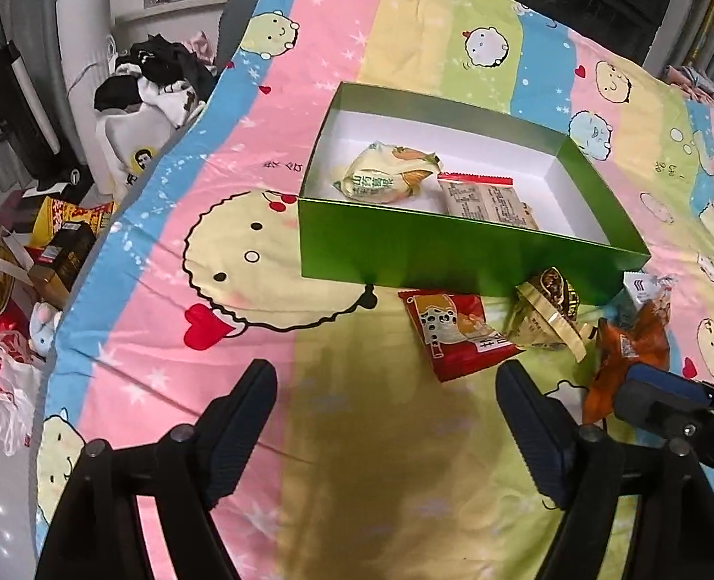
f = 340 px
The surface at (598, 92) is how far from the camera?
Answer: approx. 41.7 cm
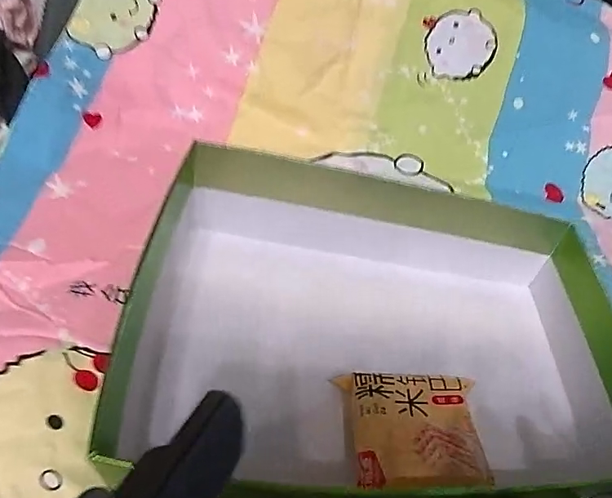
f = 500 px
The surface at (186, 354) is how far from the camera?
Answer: approx. 27.2 cm
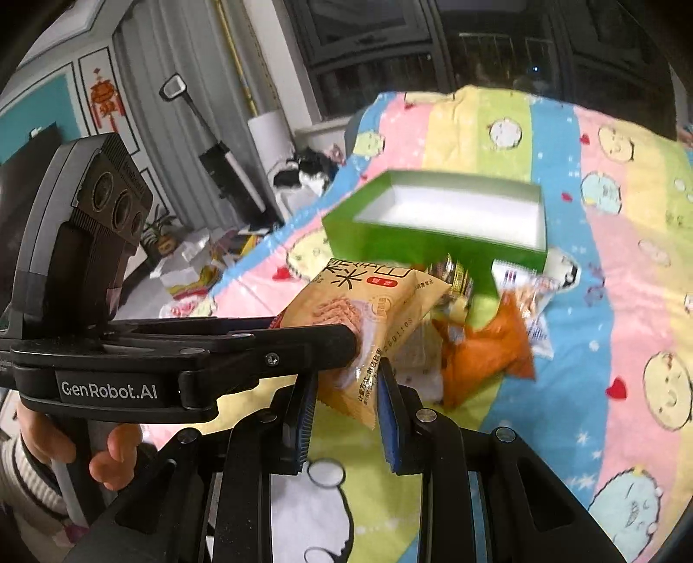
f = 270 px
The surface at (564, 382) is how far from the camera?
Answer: approx. 16.5 cm
